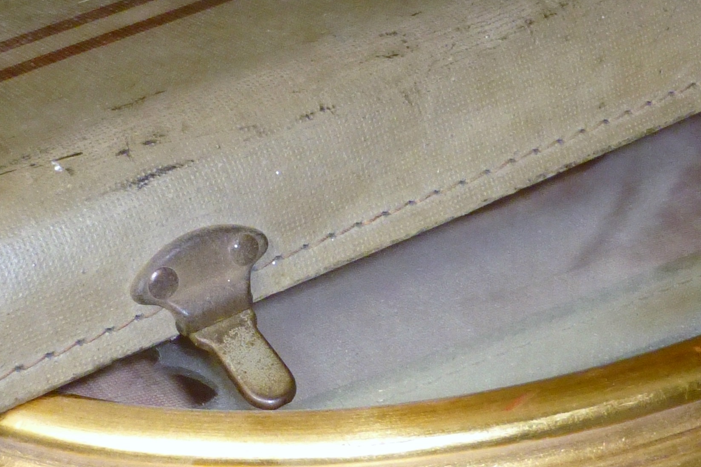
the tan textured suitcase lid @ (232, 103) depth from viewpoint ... 56.2 cm
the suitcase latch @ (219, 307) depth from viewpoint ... 54.8 cm
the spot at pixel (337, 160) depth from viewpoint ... 56.5 cm
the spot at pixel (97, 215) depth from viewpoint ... 53.4 cm
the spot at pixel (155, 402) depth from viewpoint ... 54.9 cm
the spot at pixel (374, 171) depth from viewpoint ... 57.2 cm
